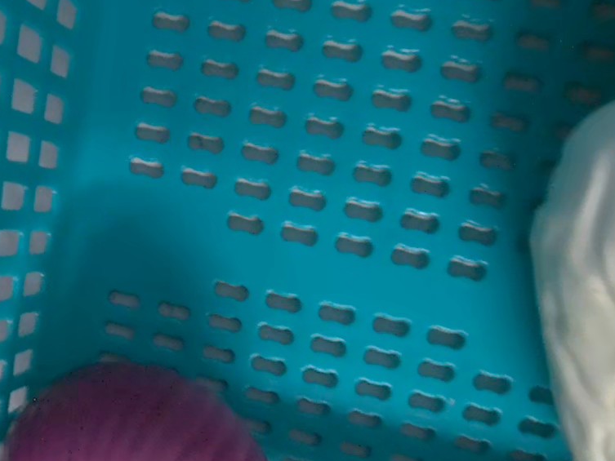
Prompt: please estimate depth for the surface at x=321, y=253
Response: approx. 6.4 in

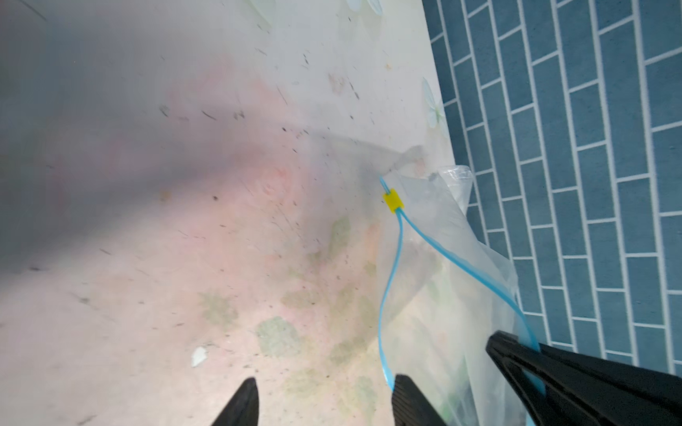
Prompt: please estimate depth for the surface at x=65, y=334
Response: approx. 5.1 in

